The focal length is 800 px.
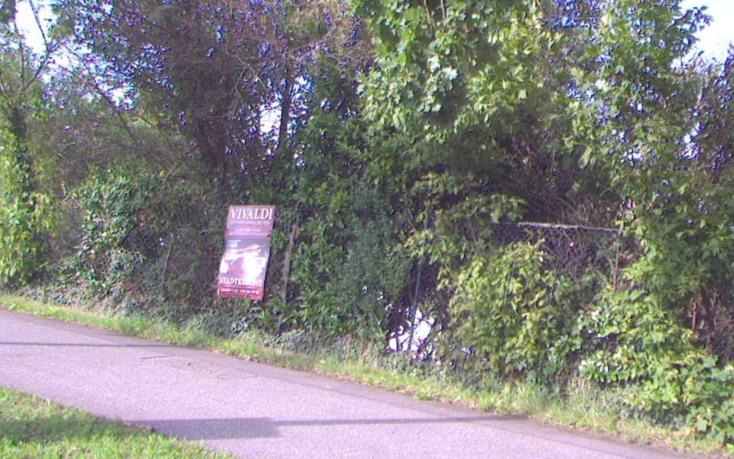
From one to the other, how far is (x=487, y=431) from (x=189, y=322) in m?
5.60

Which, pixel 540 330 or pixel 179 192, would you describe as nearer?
pixel 540 330

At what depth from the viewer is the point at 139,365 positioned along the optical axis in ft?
28.4

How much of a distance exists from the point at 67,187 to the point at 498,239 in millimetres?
9660

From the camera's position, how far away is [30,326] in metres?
11.1

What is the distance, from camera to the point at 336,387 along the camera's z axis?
8.29 m

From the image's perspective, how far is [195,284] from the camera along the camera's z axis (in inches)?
453

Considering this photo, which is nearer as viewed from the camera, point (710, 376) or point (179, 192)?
point (710, 376)

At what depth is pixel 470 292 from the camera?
7936 millimetres

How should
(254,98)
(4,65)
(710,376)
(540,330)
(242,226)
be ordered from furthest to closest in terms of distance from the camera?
(4,65), (254,98), (242,226), (540,330), (710,376)

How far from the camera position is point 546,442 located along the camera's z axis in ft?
21.1

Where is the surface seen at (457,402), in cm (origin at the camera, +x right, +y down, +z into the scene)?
(90, 167, 784)

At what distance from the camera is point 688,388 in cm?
677

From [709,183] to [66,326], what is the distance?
8.43 m

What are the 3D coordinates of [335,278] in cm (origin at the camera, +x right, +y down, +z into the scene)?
(-37, 58, 963)

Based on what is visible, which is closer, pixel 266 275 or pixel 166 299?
pixel 266 275

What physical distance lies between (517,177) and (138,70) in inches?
208

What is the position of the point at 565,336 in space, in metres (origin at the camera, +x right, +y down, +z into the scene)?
(1.97, 1.02, 7.72)

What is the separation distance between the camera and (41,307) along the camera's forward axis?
1265 cm

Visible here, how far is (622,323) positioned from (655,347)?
20.9 inches

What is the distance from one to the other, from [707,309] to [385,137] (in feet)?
13.4

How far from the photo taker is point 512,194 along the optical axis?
30.6 feet

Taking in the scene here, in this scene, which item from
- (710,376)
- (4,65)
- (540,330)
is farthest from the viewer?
(4,65)
